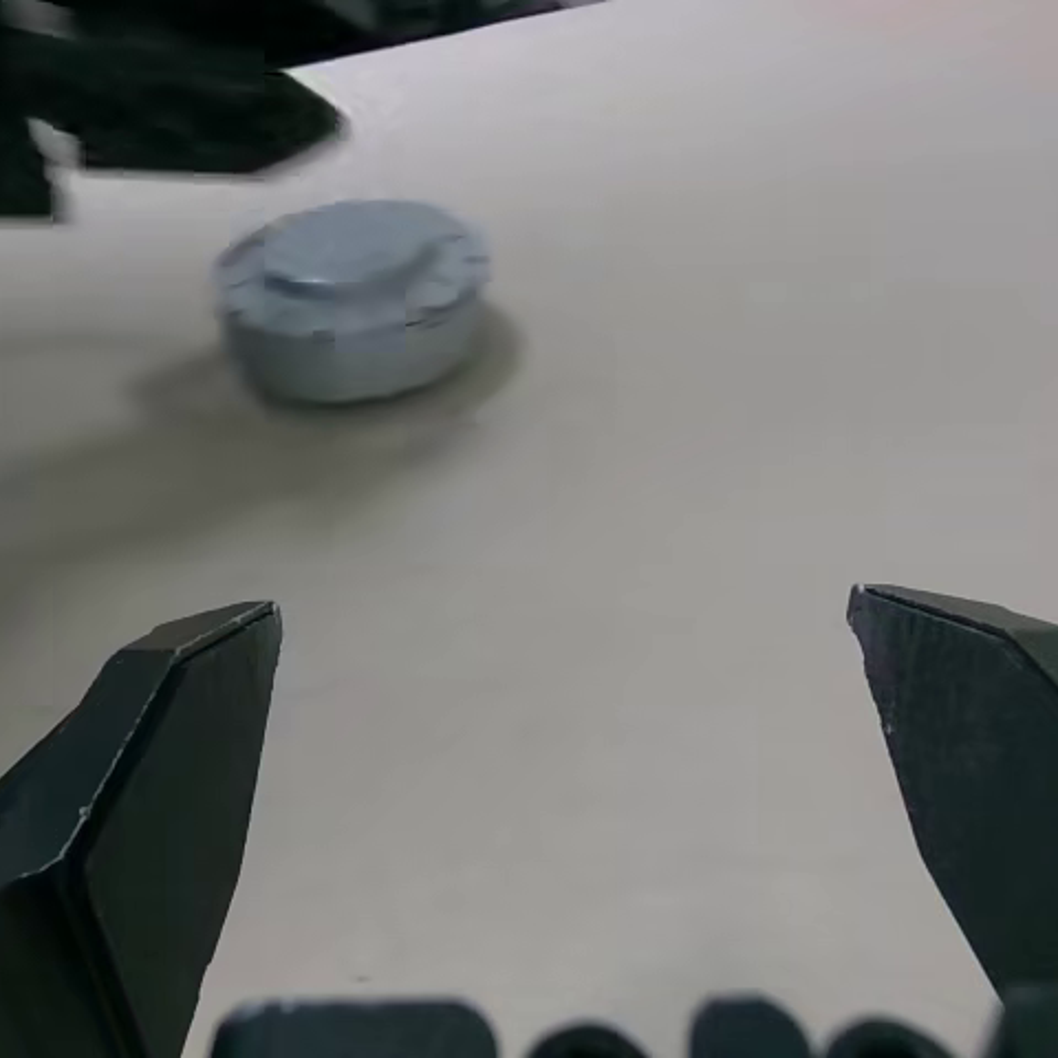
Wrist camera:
**Would you mind estimating how wide the round grey motor housing is? (in cm) Format: JSON**
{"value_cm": 8.3}

**Tell me the distance from the camera to the round grey motor housing. (in cm) Format: JSON**
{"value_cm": 26.7}

